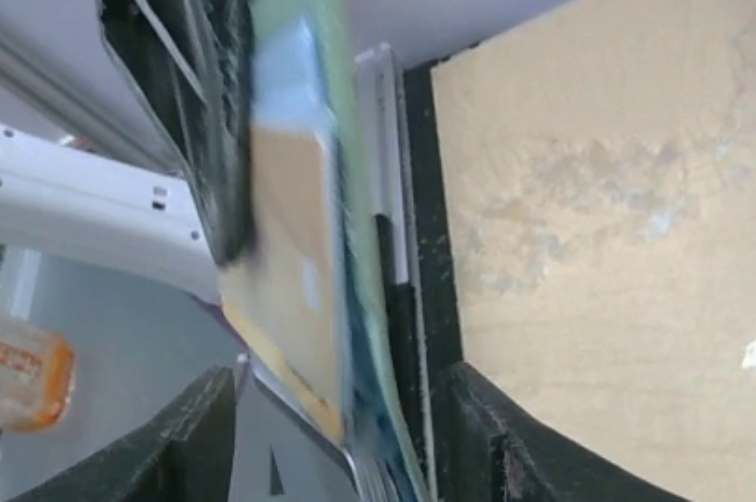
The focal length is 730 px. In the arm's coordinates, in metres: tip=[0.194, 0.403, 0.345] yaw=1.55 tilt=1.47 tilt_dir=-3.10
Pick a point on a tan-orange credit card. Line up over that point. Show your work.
Tan-orange credit card: at (289, 277)
Where the gripper would land: (336, 373)
Offset right in the picture ≈ 0.005 m, after correcting for the viewing angle (in raw pixels, the point is left of the landing spot)
Offset up in the picture ≈ 0.009 m
Picture right, in the arm's axes = (cos(yaw), sin(yaw)) = (cos(1.55), sin(1.55)) = (0.021, 1.000)
Picture up, in the arm's axes = (-sin(yaw), cos(yaw)) = (-1.000, 0.021)
Move = offset right * picture right + offset up * picture up = 0.005 * (0.021, 1.000) + 0.009 * (-1.000, 0.021) = (-0.009, 0.005) m
Target = tip + move = (0.194, 0.403) + (-0.009, 0.005) = (0.185, 0.408) m
Length of the move = sqrt((-0.009)^2 + 0.005^2) = 0.010 m
Lined up before the move (within 0.02 m)? 0.010 < 0.02, so yes
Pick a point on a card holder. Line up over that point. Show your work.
Card holder: at (326, 17)
Where the gripper would land: (336, 373)
Offset right in the picture ≈ 0.034 m
Offset up in the picture ≈ 0.028 m
Picture right, in the arm's axes = (cos(yaw), sin(yaw)) = (cos(1.55), sin(1.55)) = (0.021, 1.000)
Picture up, in the arm's axes = (-sin(yaw), cos(yaw)) = (-1.000, 0.021)
Move = offset right * picture right + offset up * picture up = 0.034 * (0.021, 1.000) + 0.028 * (-1.000, 0.021) = (-0.027, 0.035) m
Target = tip + move = (0.194, 0.403) + (-0.027, 0.035) = (0.167, 0.438) m
Length of the move = sqrt((-0.027)^2 + 0.035^2) = 0.044 m
Lined up before the move (within 0.02 m)? 0.044 >= 0.02, so no
